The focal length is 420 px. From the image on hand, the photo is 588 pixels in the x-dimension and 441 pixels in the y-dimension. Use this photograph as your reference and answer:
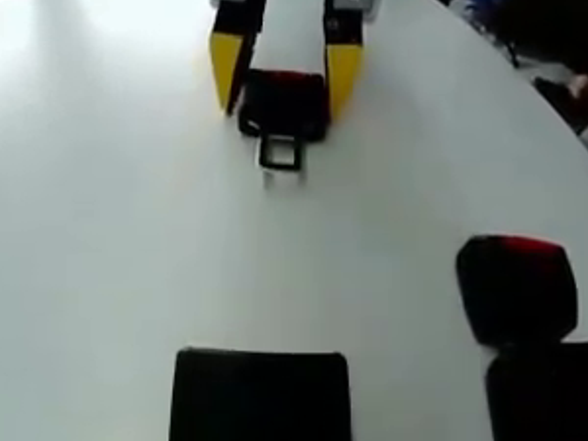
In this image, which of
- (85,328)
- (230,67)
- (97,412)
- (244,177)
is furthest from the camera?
(230,67)

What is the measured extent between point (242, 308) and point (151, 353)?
3.8 cm

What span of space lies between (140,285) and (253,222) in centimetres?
5.7

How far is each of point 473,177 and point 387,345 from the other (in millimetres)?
127

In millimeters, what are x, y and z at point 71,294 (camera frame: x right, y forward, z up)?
(-89, 147, -28)

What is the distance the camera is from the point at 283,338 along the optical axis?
0.145m

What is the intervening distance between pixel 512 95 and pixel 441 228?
0.700 ft

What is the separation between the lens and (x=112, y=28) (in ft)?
1.114

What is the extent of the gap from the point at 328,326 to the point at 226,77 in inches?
6.18

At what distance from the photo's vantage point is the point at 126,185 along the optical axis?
192 mm

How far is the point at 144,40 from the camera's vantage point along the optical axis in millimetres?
317

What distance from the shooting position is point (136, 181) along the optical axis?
0.637ft

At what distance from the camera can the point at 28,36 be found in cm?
34.3

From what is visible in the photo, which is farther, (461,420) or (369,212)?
(369,212)

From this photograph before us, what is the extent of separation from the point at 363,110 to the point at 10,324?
0.228 meters

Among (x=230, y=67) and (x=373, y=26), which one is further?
(x=373, y=26)

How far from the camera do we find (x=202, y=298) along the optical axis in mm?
153

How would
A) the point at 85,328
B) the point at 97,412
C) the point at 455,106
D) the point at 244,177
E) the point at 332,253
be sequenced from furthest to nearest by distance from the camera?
1. the point at 455,106
2. the point at 244,177
3. the point at 332,253
4. the point at 85,328
5. the point at 97,412

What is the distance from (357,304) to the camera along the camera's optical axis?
0.159 m

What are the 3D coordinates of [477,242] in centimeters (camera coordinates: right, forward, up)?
(8.0, 16.8, -0.7)

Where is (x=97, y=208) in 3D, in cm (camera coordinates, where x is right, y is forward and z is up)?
(-9.2, 17.9, 0.8)

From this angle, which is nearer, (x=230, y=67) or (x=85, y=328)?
(x=85, y=328)

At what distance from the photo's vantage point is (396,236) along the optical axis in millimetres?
186
